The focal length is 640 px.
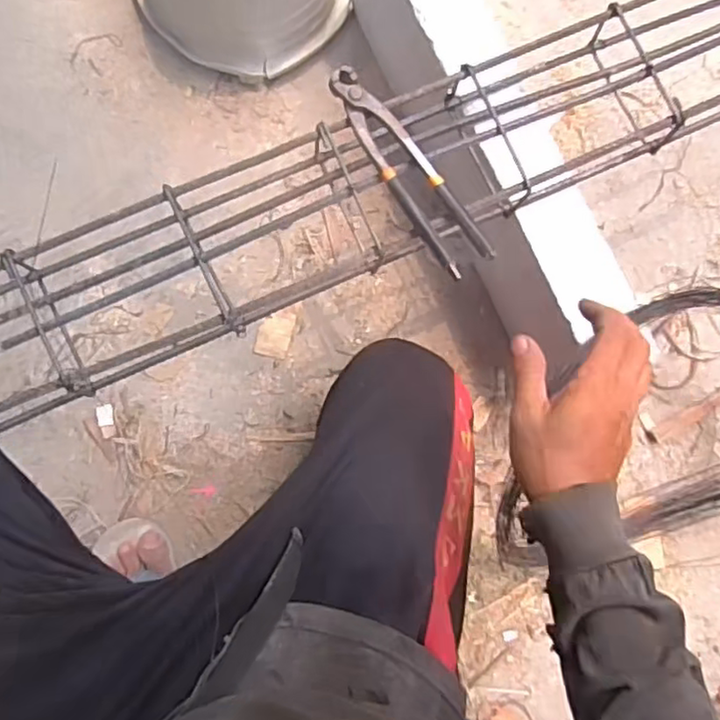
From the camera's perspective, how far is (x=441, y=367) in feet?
2.12

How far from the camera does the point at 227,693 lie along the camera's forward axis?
1.517 ft

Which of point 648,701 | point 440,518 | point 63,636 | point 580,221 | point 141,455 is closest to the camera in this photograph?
point 648,701

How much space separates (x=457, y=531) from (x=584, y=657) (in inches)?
6.72

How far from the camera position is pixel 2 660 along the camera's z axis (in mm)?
390

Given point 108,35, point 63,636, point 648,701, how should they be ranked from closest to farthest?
1. point 648,701
2. point 63,636
3. point 108,35

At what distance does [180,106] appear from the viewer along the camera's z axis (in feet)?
2.83

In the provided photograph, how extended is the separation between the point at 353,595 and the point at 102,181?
640mm

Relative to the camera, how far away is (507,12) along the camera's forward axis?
92.5 centimetres

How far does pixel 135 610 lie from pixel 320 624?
0.14 m

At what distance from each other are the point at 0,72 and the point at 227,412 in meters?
0.55

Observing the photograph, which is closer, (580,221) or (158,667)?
(158,667)

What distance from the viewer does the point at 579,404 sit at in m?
0.43

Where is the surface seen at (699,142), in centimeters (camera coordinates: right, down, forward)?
(49.0, -31.4, 92.6)

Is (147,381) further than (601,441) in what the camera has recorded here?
Yes

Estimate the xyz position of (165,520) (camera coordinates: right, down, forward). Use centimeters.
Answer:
(-23.7, 19.6, 77.1)

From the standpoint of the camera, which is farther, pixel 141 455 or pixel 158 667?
pixel 141 455

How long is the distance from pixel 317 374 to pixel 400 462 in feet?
1.01

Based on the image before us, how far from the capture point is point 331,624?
491 millimetres

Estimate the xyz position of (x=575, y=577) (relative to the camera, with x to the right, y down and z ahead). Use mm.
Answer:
(136, 138, 406)

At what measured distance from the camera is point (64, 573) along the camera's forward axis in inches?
16.85

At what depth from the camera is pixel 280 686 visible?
480 mm

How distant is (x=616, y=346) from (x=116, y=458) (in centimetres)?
60.1
